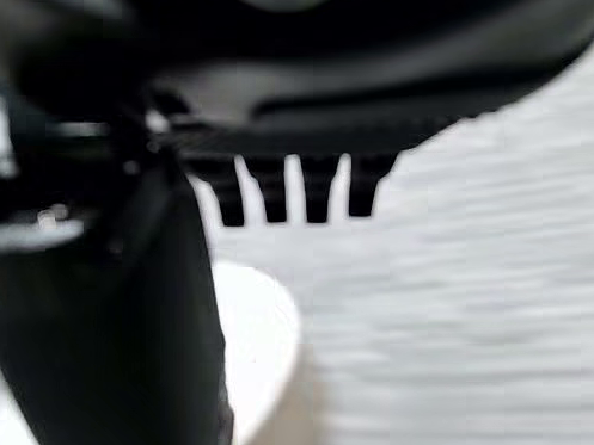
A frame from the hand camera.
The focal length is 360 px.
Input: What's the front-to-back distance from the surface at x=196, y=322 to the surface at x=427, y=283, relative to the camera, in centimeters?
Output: 97.1 cm
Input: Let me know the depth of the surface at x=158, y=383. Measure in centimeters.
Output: 7.7 cm
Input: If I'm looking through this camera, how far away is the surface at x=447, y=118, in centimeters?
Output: 6.3 cm
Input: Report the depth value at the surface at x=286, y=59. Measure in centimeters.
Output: 4.6 cm
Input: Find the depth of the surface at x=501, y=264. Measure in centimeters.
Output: 100.9 cm
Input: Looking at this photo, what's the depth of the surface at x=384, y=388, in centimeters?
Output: 82.7 cm
